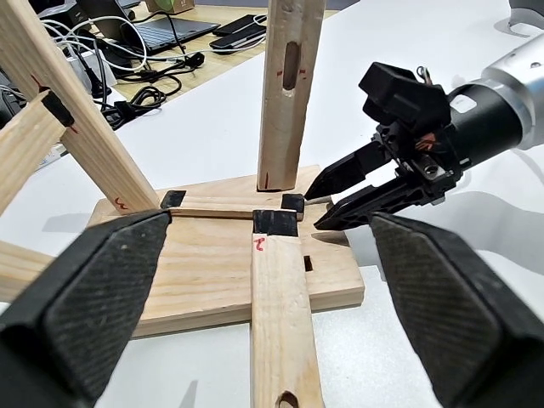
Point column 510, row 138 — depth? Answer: Approximately 6.6 inches.
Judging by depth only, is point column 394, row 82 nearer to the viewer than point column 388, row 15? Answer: Yes.
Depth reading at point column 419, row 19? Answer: Approximately 24.2 inches.
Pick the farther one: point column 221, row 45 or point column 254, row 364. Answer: Point column 221, row 45.
